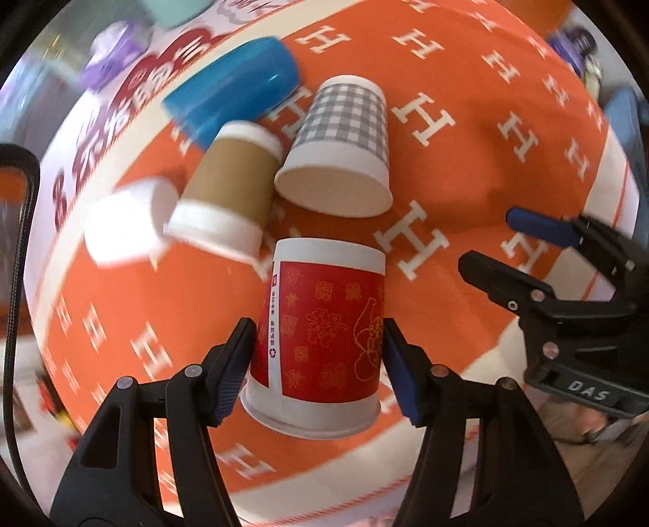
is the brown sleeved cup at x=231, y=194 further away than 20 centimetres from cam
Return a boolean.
false

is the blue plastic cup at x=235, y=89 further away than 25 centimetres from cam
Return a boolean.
false

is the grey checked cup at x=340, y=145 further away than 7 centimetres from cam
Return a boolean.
true

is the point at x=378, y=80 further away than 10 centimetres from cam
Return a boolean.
true

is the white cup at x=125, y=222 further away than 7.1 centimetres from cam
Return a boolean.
true

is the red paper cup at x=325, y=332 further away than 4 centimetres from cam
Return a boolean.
true

